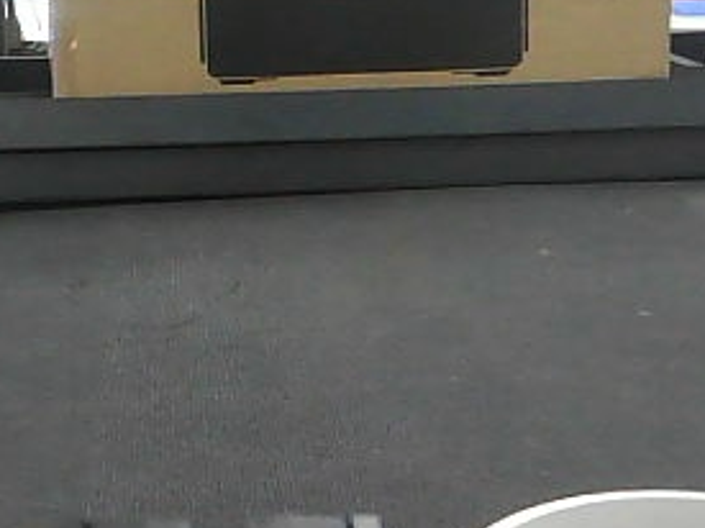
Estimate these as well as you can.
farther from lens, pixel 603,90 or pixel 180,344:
pixel 603,90
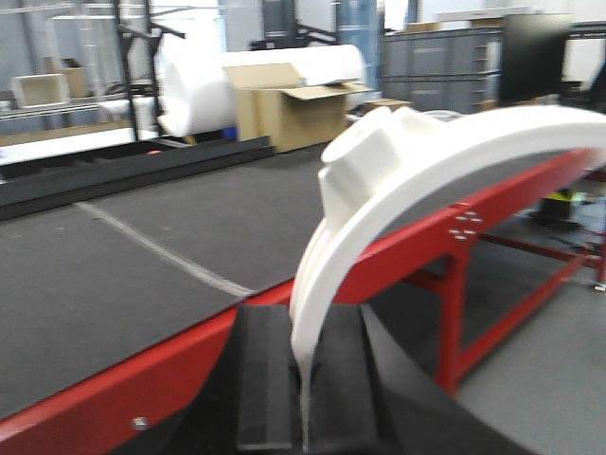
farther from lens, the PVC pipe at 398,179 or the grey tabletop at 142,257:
grey tabletop
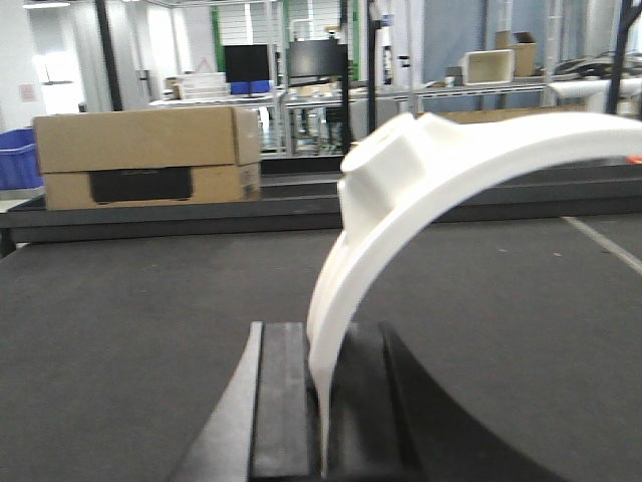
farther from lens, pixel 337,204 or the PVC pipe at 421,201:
pixel 337,204
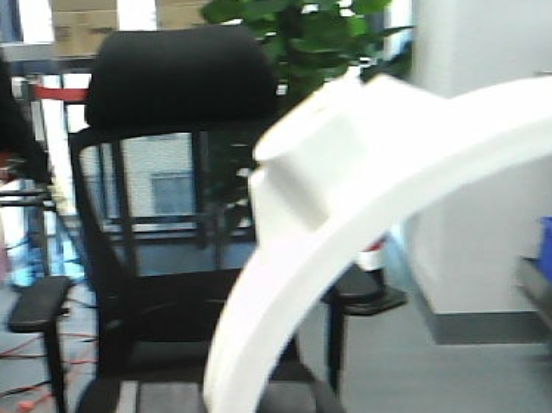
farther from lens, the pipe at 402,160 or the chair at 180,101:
chair
